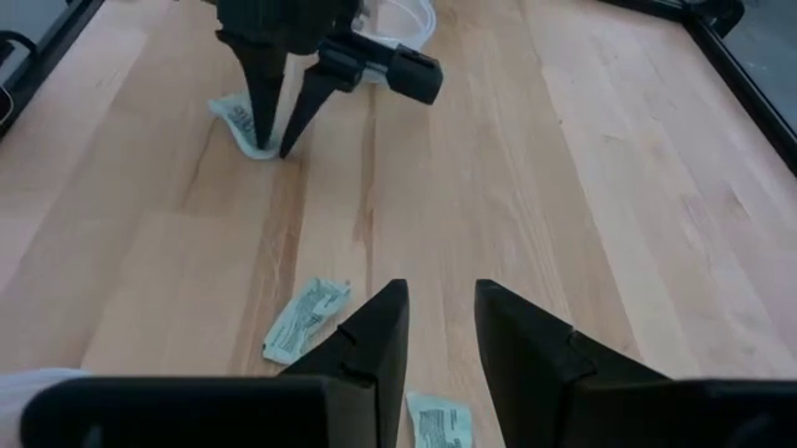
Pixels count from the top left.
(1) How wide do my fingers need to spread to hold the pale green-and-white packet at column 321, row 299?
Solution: 0.9 inches
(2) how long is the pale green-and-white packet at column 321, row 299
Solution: 2.2 inches
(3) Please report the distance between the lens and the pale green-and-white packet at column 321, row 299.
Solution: 9.1 inches
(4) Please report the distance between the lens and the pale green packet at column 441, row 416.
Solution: 8.5 inches
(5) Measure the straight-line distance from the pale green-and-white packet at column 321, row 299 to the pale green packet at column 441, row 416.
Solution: 3.6 inches
